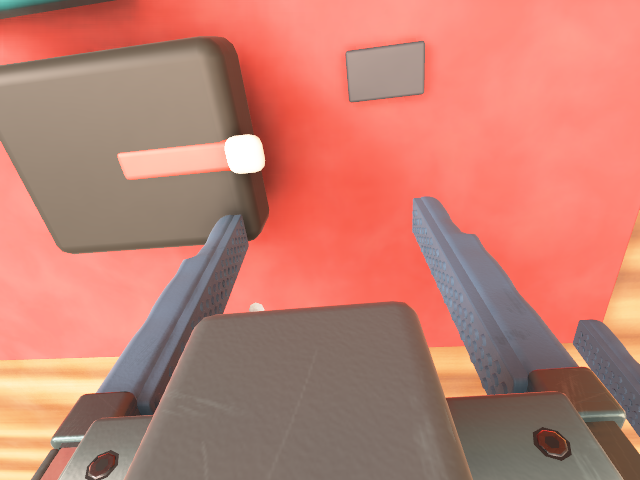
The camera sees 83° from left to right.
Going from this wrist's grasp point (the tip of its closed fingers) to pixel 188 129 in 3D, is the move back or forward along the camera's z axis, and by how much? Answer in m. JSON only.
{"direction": "back", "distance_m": 0.018}

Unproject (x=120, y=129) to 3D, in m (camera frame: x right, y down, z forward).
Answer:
(-0.083, -0.046, 0.152)

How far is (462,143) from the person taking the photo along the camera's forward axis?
0.196 metres

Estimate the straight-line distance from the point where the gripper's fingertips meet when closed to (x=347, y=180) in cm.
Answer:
5.1

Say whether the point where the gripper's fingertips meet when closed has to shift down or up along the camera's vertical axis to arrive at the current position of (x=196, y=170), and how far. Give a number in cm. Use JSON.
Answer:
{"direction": "up", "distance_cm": 2.2}

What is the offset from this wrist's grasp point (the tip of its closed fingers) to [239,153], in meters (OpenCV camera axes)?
(-0.036, -0.027, -0.020)

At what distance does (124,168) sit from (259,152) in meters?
0.062

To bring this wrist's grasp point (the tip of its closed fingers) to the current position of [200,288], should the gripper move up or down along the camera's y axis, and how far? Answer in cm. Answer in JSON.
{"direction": "down", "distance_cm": 2.4}

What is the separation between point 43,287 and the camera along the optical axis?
0.269 metres

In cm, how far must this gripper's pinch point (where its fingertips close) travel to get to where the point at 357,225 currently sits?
5.9

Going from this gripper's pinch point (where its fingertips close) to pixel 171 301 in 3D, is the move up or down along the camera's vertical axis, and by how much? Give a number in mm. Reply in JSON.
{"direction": "down", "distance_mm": 27}

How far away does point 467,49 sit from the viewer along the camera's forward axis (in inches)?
6.86

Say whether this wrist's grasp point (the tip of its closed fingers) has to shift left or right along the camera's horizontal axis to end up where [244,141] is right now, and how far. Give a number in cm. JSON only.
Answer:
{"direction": "left", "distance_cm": 3.4}

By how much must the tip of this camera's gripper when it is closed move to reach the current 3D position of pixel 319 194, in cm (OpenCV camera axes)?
(-0.4, -1.9, 4.8)

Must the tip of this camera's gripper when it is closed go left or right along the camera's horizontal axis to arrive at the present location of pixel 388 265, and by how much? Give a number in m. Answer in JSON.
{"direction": "right", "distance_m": 0.041}

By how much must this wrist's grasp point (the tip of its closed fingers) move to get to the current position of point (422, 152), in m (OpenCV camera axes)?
(0.053, -0.040, 0.031)

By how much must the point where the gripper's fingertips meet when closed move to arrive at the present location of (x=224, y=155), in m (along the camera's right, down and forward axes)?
(-0.044, -0.027, -0.015)

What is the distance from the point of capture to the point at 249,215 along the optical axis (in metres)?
0.170
